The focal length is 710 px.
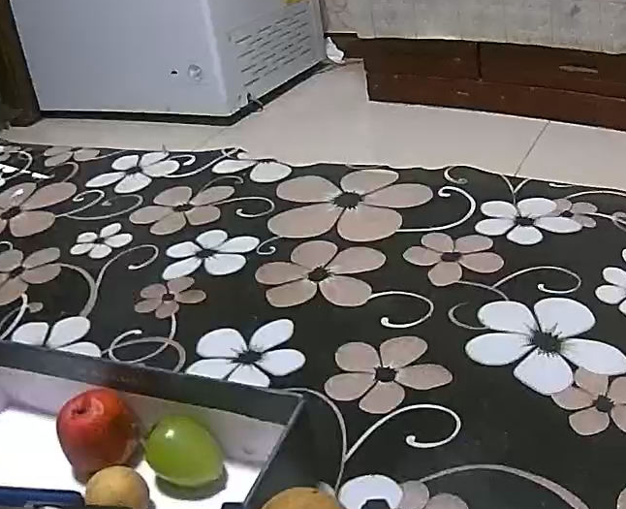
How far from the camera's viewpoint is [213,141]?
187.8 centimetres

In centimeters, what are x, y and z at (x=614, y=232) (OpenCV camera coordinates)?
(17.7, -1.7, 40.0)

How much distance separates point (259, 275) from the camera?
0.412 meters

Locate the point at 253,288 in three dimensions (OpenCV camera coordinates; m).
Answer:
(-0.033, 0.019, 0.402)

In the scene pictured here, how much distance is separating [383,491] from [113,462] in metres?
0.110

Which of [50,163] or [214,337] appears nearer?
[214,337]

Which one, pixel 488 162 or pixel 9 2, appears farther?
pixel 9 2

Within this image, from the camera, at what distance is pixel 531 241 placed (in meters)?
0.402

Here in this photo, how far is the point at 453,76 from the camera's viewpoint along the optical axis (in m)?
1.789

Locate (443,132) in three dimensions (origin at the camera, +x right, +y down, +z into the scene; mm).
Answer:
(313, -299, 1712)

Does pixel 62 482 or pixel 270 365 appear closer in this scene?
pixel 62 482

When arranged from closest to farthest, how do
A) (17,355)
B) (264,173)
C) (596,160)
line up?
1. (17,355)
2. (264,173)
3. (596,160)

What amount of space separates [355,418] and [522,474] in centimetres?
7.7

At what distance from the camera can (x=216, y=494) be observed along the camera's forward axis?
0.887ft

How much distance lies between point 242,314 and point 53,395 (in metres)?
0.111

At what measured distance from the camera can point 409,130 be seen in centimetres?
175.9

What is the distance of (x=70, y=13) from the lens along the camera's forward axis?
200.9 cm

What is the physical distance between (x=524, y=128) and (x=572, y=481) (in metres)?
1.533

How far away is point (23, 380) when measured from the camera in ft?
1.051

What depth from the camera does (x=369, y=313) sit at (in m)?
0.365

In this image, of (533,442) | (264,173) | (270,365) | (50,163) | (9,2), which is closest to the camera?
(533,442)

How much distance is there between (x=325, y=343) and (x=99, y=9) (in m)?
1.870

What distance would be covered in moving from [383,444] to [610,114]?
5.066 ft
